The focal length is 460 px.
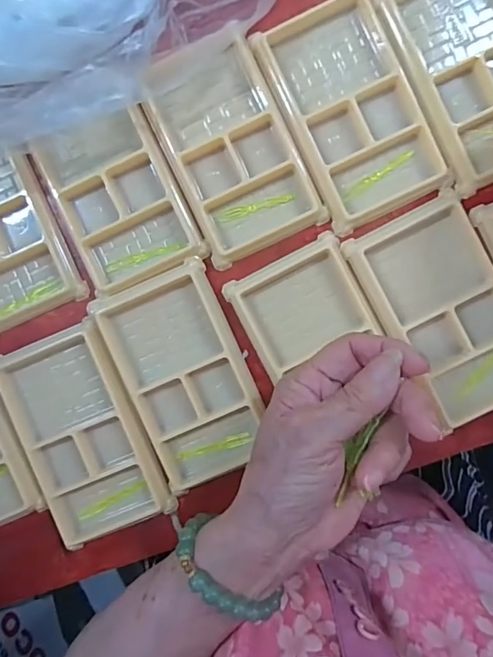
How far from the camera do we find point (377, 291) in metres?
0.290

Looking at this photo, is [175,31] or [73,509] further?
[73,509]

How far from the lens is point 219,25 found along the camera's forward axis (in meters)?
0.279

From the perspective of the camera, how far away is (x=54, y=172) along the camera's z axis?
300 millimetres

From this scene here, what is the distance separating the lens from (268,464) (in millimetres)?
225

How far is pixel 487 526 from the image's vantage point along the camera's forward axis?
0.500 m

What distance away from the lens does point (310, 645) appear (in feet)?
0.846

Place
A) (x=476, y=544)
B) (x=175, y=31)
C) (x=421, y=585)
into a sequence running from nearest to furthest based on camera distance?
(x=175, y=31), (x=421, y=585), (x=476, y=544)

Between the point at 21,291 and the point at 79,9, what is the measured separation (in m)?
0.177

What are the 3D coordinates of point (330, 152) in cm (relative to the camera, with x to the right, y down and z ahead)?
(5.4, -11.4, 29.3)

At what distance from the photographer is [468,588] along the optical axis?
28.1 cm

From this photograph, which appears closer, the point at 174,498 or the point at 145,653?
the point at 145,653

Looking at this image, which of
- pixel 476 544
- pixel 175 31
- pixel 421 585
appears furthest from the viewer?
pixel 476 544

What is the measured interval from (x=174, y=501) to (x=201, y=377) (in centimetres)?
8.5

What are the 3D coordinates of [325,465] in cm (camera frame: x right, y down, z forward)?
(3.6, 6.2, 21.5)

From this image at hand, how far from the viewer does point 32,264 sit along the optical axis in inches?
12.10

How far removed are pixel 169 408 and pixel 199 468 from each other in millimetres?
44

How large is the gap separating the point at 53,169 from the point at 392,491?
0.369 meters

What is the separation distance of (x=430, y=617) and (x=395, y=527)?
0.068 meters

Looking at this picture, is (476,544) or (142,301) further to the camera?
(476,544)

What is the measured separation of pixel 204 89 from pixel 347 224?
129 millimetres

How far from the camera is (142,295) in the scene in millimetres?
296

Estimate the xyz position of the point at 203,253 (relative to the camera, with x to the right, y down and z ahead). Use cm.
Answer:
(-2.8, -4.9, 29.5)
